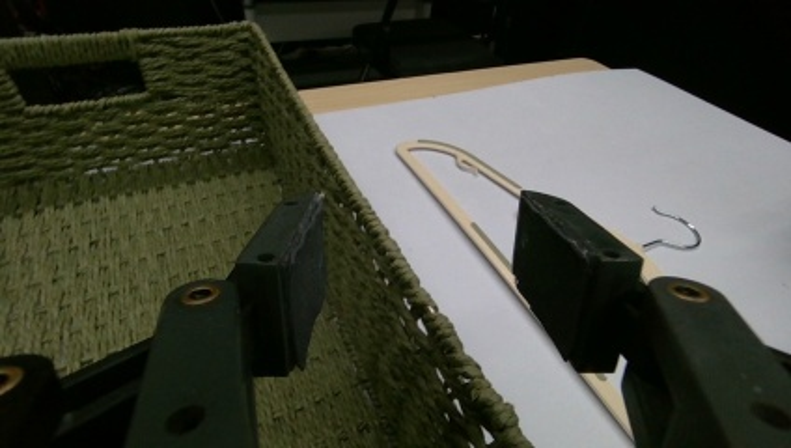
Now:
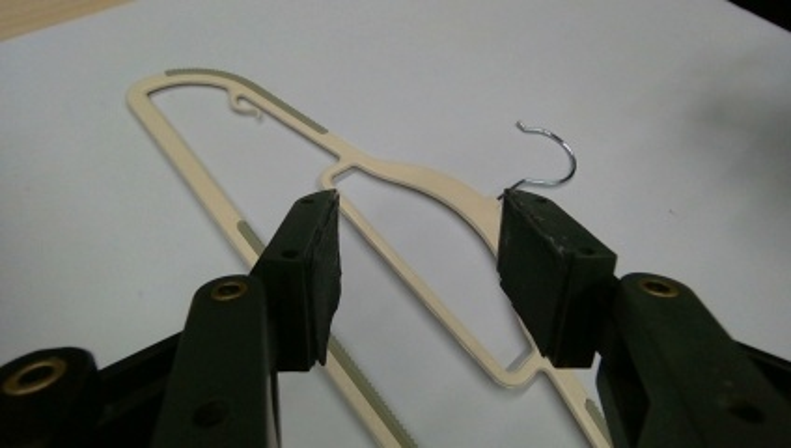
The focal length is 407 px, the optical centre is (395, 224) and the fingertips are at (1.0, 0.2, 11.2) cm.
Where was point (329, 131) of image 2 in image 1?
[521, 188]
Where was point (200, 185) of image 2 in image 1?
[444, 201]
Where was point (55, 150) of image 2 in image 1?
[358, 167]
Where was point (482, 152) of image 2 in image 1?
[627, 219]
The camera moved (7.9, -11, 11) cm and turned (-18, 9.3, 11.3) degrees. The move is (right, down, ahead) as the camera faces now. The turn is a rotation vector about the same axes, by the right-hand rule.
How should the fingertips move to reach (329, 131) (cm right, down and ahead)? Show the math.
Match in image 1: (521, 188)
Lens distortion: small
Corrected for the turn = (521, 188) rotated by (18, -9.3, -11.3) degrees = (436, 36)
Shift in x = 436 - 329 = 107 px
Pixels from centre = 436 - 395 = 41 px
Depth = (focal length · move right - pixels from centre · move ahead) / shift = (407 · 7.9 - 41 · 11) / 107 = (3215.3 - 451) / 107 = 2764.3 / 107 = 25.8 cm
Right of the camera = (x - centre x) · depth / focal length = (329 - 395) · 25.8 / 407 = -4.2 cm
Down from the camera = (y - centre y) · depth / focal length = (131 - 224) · 25.8 / 407 = -5.9 cm
From the fingertips = (right, down, depth) - fingertips = (-4.2, -5.9, 25.8) - (1.0, 0.2, 11.2) = (-5.2, -6.1, 14.6) cm
Would the fingertips close on that exact spot? no
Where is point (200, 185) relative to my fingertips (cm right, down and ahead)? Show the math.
Match in image 1: (444, 201)
Lens distortion: small
Corrected for the turn = (444, 201) rotated by (18, -9.3, -11.3) degrees = (360, 64)
Shift in x = 360 - 200 = 160 px
Pixels from centre = 360 - 395 = -35 px
Depth = (focal length · move right - pixels from centre · move ahead) / shift = (407 · 7.9 - (-35) · 11) / 160 = (3215.3 - (-385)) / 160 = 3600.3 / 160 = 22.5 cm
Right of the camera = (x - centre x) · depth / focal length = (200 - 395) · 22.5 / 407 = -10.8 cm
Down from the camera = (y - centre y) · depth / focal length = (185 - 224) · 22.5 / 407 = -2.2 cm
From the fingertips = (right, down, depth) - fingertips = (-10.8, -2.2, 22.5) - (1.0, 0.2, 11.2) = (-11.8, -2.4, 11.3) cm
Would the fingertips close on that exact spot? no
